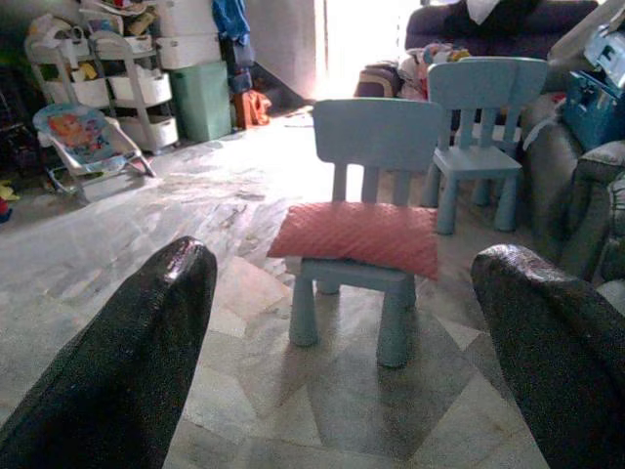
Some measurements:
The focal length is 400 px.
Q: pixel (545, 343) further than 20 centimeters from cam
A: No
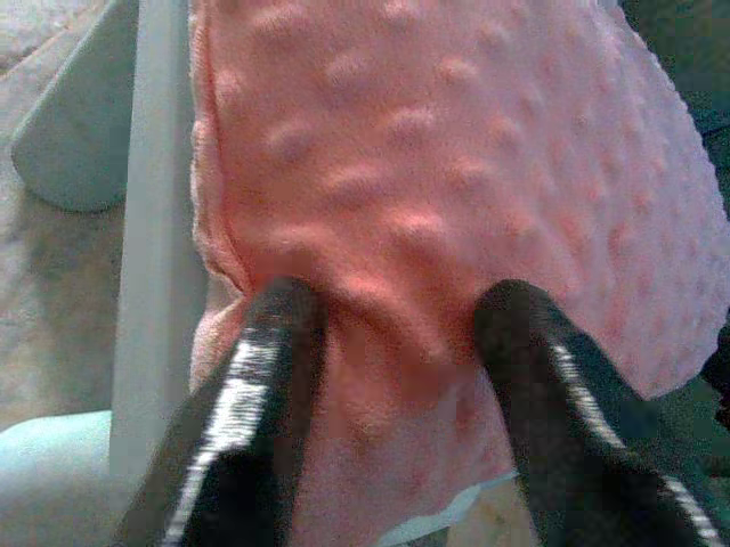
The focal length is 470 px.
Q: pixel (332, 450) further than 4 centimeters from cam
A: Yes
